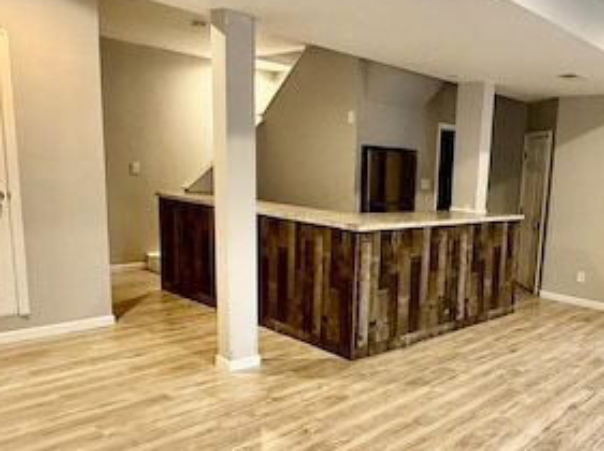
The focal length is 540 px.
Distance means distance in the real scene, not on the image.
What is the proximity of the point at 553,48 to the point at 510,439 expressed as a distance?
265 centimetres

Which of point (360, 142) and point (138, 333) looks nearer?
point (138, 333)

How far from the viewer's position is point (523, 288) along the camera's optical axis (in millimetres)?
6469

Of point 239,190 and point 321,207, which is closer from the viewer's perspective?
point 239,190

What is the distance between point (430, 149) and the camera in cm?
664

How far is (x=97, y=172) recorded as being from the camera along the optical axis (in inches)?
188

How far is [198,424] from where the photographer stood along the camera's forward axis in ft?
10.1

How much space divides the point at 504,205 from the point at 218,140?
4.66 m

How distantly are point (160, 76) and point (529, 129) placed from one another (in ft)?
15.2

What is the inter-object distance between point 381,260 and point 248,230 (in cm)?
98

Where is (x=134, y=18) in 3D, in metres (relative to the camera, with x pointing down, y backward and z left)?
(-1.89, -5.76, 1.41)

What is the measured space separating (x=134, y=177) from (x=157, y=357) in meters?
3.51

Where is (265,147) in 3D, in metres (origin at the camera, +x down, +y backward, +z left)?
(-0.95, -7.19, 0.33)

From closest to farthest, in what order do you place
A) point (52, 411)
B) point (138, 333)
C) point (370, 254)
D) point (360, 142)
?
point (52, 411), point (370, 254), point (138, 333), point (360, 142)

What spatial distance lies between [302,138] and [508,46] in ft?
10.7

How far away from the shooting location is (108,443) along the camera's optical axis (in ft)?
9.61

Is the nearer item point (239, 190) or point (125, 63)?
point (239, 190)

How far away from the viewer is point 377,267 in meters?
4.02

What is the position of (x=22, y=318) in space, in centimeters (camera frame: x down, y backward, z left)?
(71, -455, 191)

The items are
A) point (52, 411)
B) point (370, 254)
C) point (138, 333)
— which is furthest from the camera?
point (138, 333)

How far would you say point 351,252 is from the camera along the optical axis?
3908 mm

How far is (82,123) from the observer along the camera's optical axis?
468 centimetres

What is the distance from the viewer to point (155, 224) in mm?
7513
